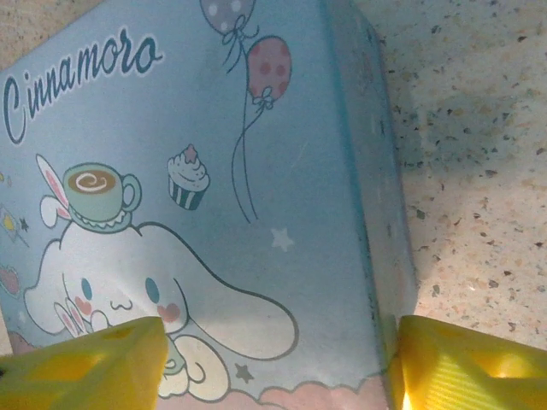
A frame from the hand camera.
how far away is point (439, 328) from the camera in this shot From where the picture was taken, point (439, 328) is about 3.1 inches away.
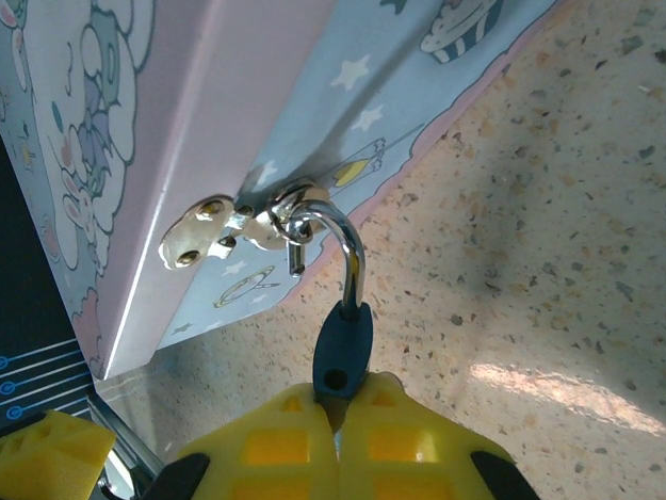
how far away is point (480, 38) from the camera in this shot From where the picture was taken, point (480, 38) is about 3.0 inches away.
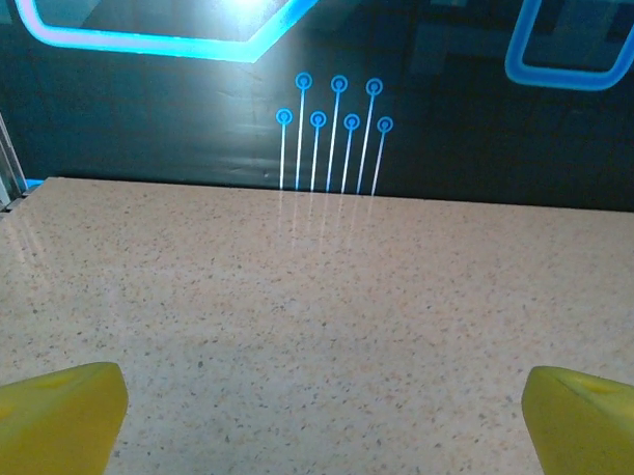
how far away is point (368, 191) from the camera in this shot From where the picture was taken, point (368, 191) is about 19.4 inches away.
